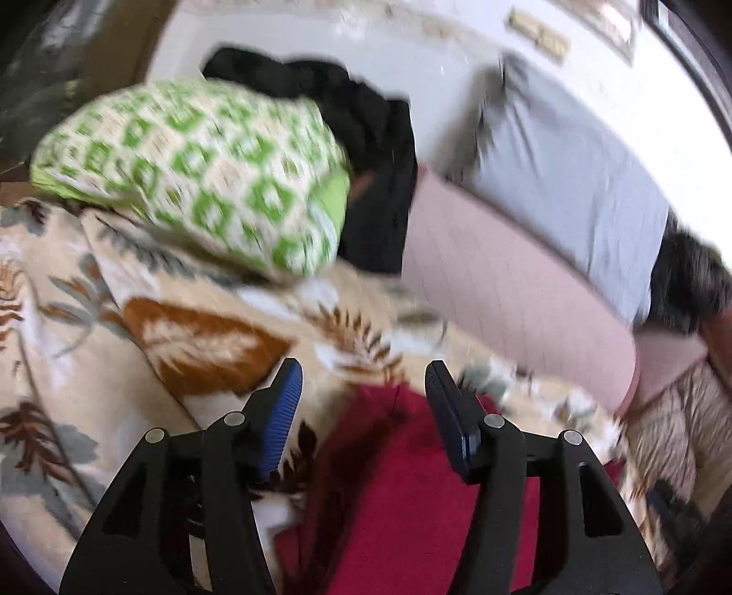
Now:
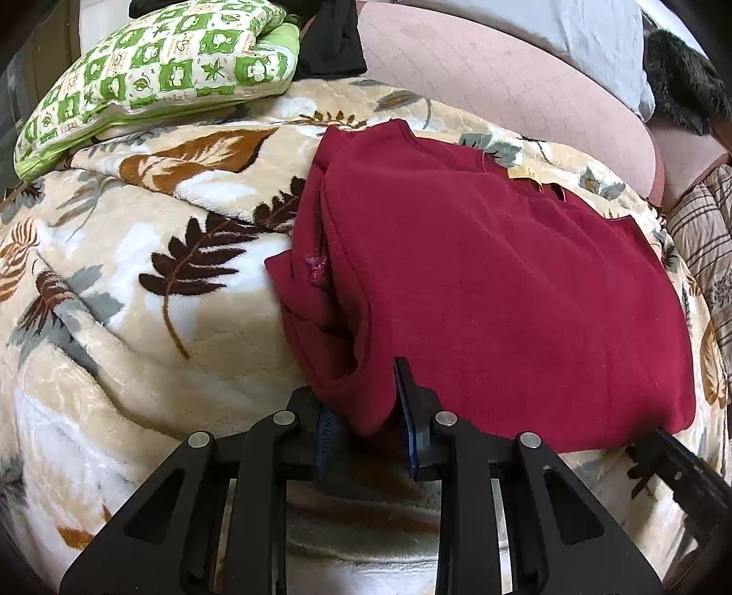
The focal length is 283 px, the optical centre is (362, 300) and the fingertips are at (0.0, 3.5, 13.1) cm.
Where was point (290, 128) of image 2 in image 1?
[309, 342]
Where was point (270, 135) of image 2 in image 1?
[287, 350]
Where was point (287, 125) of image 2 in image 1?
[305, 324]
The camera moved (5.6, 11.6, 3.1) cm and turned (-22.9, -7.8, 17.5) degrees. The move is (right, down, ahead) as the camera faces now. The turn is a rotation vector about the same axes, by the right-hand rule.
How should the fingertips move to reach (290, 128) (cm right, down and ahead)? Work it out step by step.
Same point in image 1: (309, 342)
Lens distortion: too large to triangulate
Depth ≈ 24.1 cm
Right of the camera ≈ -7.3 cm
Down from the camera ≈ -17.4 cm
From the fingertips = (right, down, depth) - fingertips = (-7.3, -17.4, 24.1) - (0.0, 3.5, 13.1) = (-7.3, -20.9, 11.0) cm
If I closed now, would that point be between the fingertips? no
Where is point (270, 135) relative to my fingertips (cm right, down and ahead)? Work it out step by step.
Same point in image 1: (287, 350)
Lens distortion: too large to triangulate
Depth ≈ 22.9 cm
Right of the camera ≈ -8.9 cm
Down from the camera ≈ -15.9 cm
From the fingertips = (right, down, depth) - fingertips = (-8.9, -15.9, 22.9) - (0.0, 3.5, 13.1) = (-8.9, -19.4, 9.8) cm
If I closed now, would that point be between the fingertips? no
